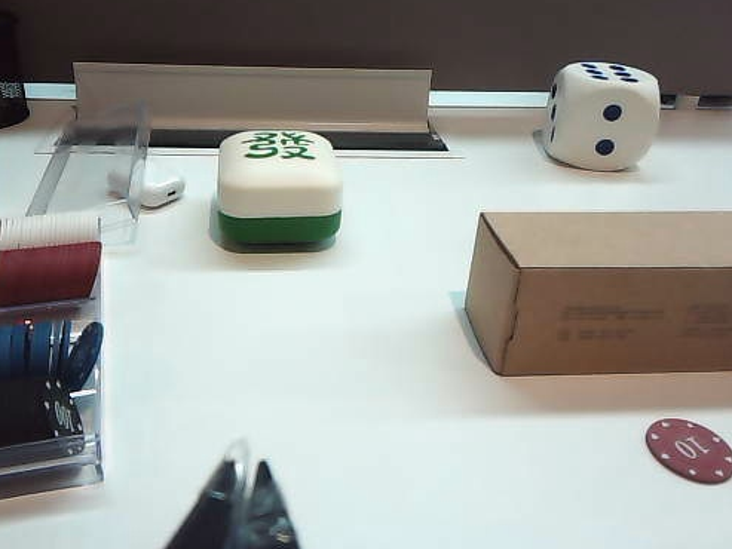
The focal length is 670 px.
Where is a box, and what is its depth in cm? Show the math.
Pixel: (621, 291)
Edge pixels: (617, 213), (618, 373)
Apparent span = √((618 − 617)² + (373 − 213)²) = 160 px
Real span ≈ 9.0 cm
Distance = focal length × real span ÷ apparent span = 670 × 9.0 ÷ 160 = 37.7 cm
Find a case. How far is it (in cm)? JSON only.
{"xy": [156, 190], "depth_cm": 51.8}
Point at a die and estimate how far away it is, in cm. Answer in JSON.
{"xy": [603, 113], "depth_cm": 59.6}
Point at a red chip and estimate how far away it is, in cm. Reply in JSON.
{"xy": [689, 450], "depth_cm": 31.9}
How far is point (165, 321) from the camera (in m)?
0.396
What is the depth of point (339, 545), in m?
0.270
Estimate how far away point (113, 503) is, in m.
0.284
